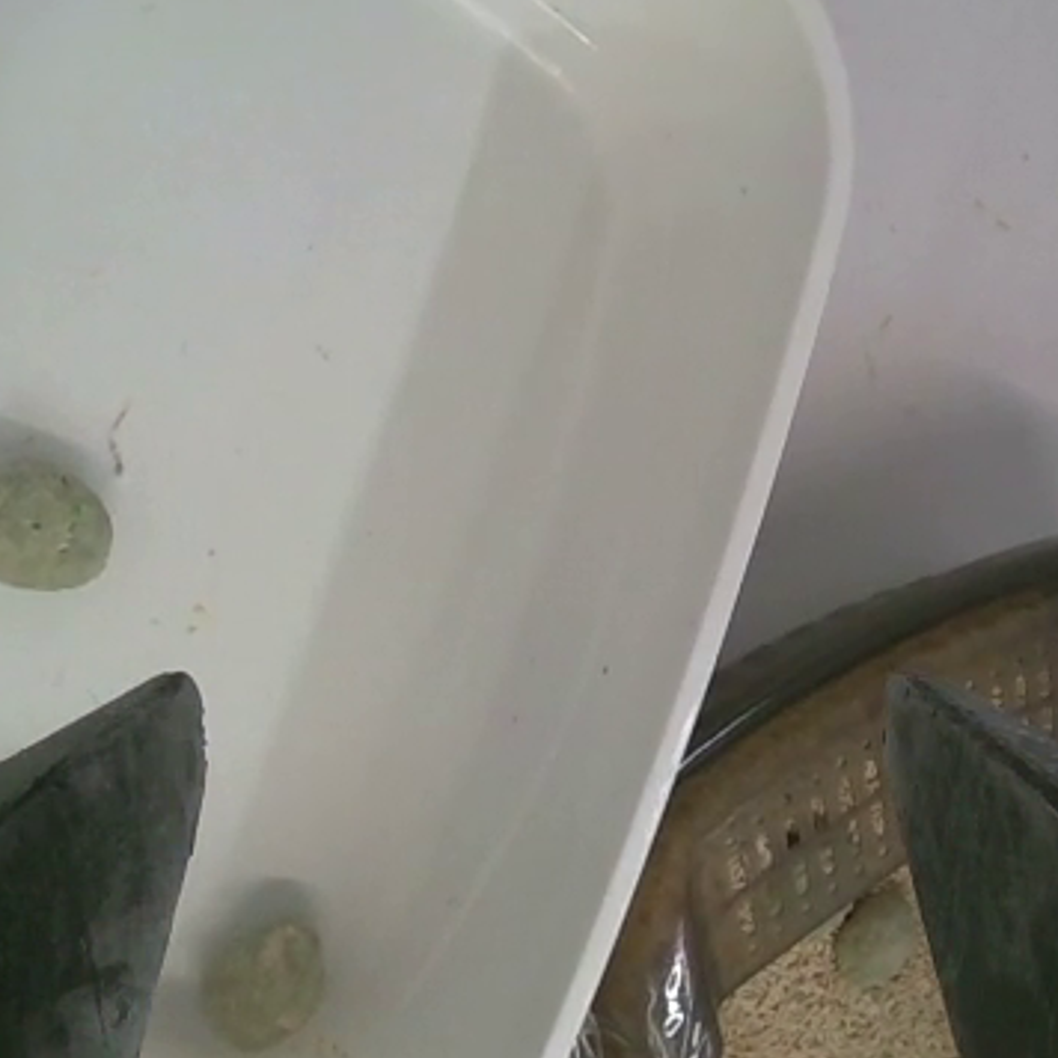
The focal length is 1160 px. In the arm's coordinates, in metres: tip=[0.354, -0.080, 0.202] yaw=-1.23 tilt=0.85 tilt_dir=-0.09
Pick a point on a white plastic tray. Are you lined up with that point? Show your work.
White plastic tray: pixel (375, 200)
Spot straight below the gripper: (257, 557)
Offset right in the image ≈ 0.035 m
Offset up in the image ≈ 0.096 m
Image right, in the arm's axes = (cos(yaw), sin(yaw)) = (cos(-1.23), sin(-1.23)) = (0.334, -0.942)
Image up, in the arm's axes = (-sin(yaw), cos(yaw)) = (0.942, 0.334)
Move = offset right × image right + offset up × image up = 0.035 × (0.334, -0.942) + 0.096 × (0.942, 0.334) = (0.102, -0.001) m
New position = tip + move = (0.354, -0.080) + (0.102, -0.001) = (0.456, -0.081) m
Length of the move = √(0.102² + (-0.001)²) = 0.102 m
Lined up (within 0.02 m)? 0.102 ≥ 0.02, so no
